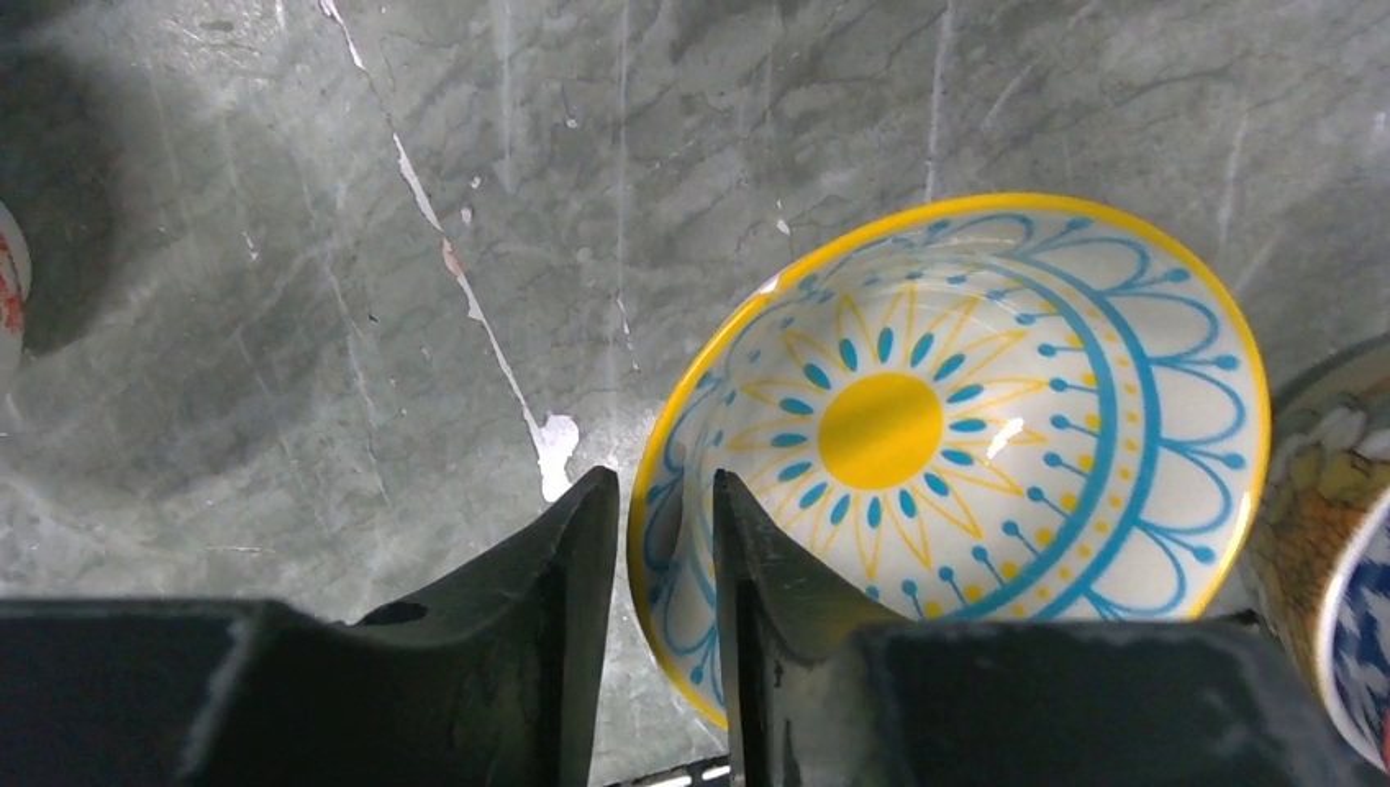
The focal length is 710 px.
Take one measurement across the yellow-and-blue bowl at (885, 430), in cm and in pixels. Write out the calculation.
Actual span ≈ 11.5 cm
Opposite edges: (632, 508), (1261, 365)
Span in pixels = sqrt((1261 - 632)^2 + (508 - 365)^2) = 645 px
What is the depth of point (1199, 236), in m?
0.182
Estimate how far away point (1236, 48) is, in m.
0.167
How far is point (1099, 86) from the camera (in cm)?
17.0
